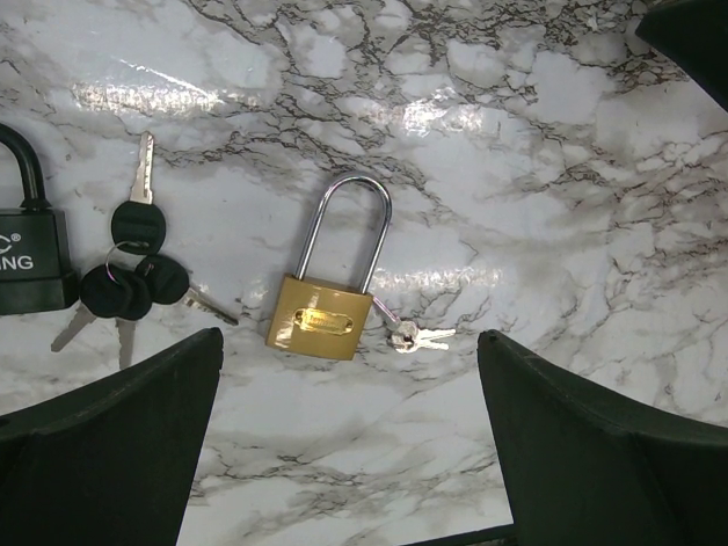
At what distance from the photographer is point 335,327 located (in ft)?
0.909

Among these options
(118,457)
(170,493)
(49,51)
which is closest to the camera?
(118,457)

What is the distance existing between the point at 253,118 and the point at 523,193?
179 millimetres

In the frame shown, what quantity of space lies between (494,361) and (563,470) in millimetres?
47

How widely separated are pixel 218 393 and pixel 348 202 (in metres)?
0.145

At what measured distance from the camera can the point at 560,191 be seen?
0.312 m

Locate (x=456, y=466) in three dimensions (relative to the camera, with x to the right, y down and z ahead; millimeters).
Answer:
(74, 156, 361)

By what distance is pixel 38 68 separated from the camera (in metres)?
0.214

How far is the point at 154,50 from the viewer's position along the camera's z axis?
0.224 m

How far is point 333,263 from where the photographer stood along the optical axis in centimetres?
28.2

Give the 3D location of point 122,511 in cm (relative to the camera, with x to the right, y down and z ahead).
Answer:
(-4.8, 4.8, 8.9)

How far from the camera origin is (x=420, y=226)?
29.1 centimetres

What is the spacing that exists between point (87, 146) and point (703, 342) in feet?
1.609

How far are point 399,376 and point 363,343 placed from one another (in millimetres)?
39

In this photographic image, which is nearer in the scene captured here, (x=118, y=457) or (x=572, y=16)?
(x=118, y=457)

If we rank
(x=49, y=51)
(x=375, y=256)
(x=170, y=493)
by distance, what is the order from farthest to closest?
(x=375, y=256) → (x=49, y=51) → (x=170, y=493)

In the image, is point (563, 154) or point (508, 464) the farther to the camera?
point (563, 154)

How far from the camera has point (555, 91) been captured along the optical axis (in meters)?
0.289

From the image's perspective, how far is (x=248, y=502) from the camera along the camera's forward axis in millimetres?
317

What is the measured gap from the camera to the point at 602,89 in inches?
11.72

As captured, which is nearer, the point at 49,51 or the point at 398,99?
the point at 49,51

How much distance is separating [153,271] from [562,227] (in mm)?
268

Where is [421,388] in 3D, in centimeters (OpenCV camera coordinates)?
(4.2, 8.4, 32.8)
